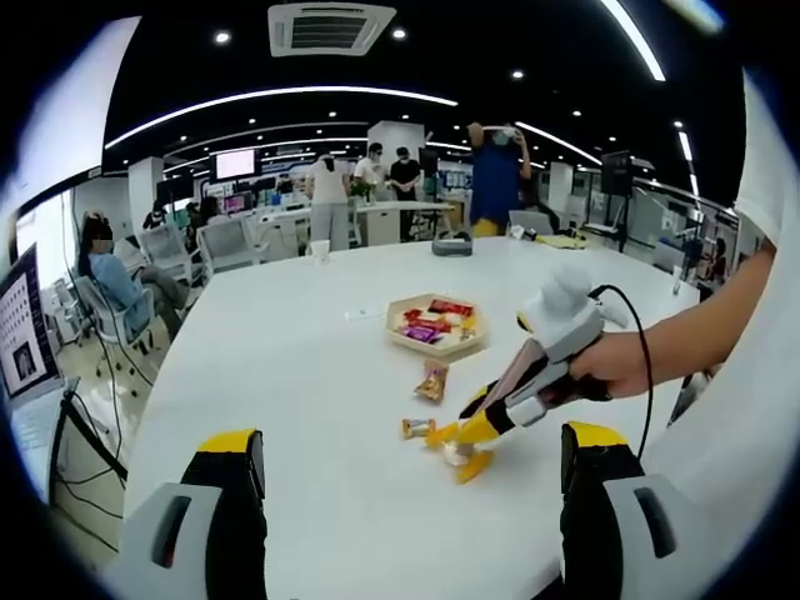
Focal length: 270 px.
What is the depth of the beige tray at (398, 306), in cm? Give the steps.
Physical span: about 19.9 cm
Edge pixels: (385, 325), (485, 325)
Span in pixels = 485 - 385 = 100 px
Depth = focal length * physical span / span in pixels = 270 * 19.9 / 100 = 53.7 cm
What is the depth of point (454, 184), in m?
5.25
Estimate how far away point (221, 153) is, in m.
1.85
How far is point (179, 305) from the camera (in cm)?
144.8
